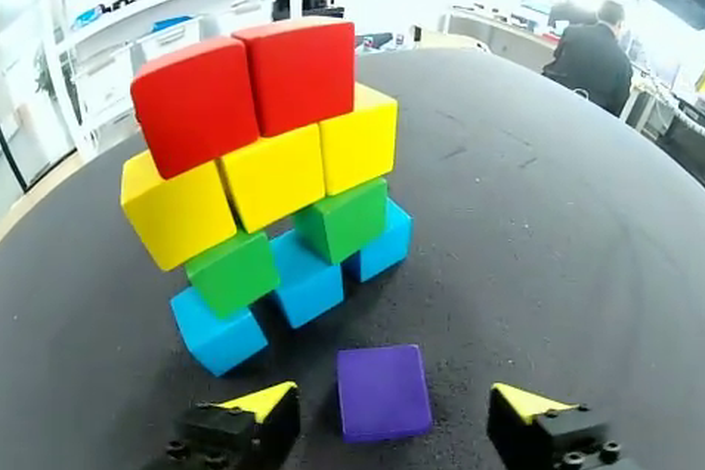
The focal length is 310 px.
With the gripper opened to 0.016 metres, will the purple cube near 383,390 fit between the fingers? Answer in JSON.
Answer:
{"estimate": false}
